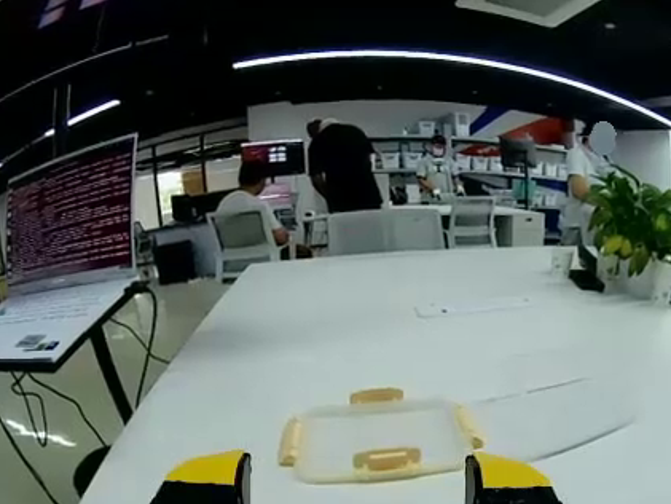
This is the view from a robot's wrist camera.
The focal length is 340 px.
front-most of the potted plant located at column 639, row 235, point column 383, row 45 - the potted plant located at column 639, row 235
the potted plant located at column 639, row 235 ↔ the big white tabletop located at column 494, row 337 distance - 51 centimeters
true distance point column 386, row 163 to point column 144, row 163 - 436 centimeters
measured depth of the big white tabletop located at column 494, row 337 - 50 centimeters
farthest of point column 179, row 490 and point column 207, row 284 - point column 207, row 284
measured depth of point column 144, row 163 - 530 centimeters
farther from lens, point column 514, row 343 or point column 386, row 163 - point column 386, row 163
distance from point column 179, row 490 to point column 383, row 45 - 468 centimeters
